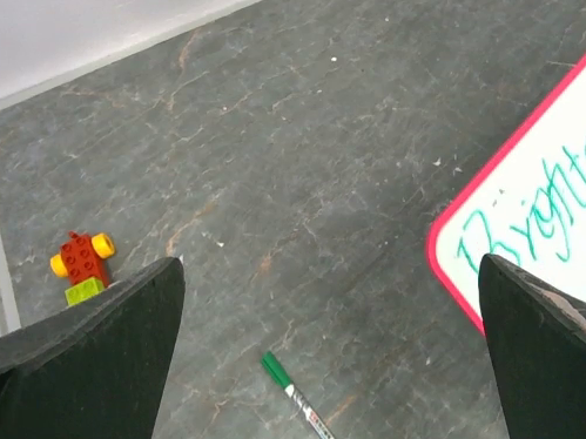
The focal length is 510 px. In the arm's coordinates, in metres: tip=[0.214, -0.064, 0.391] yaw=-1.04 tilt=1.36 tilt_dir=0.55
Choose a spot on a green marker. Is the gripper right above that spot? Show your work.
Green marker: at (270, 363)
Spot straight below the gripper: (370, 403)
Error right in the image ≈ -0.098 m
Error up in the image ≈ 0.038 m
Image right, in the arm's axes = (cos(yaw), sin(yaw)) = (cos(-1.04), sin(-1.04)) = (0.506, -0.862)
Image up, in the arm's axes = (-sin(yaw), cos(yaw)) = (0.862, 0.506)
Move = error right * image right + error up * image up = -0.098 * (0.506, -0.862) + 0.038 * (0.862, 0.506) = (-0.017, 0.104) m
New position = tip + move = (0.214, -0.064) + (-0.017, 0.104) = (0.197, 0.040) m
Distance to move = sqrt((-0.017)^2 + 0.104^2) = 0.105 m
Lined up (within 0.02 m)? 0.105 >= 0.02, so no
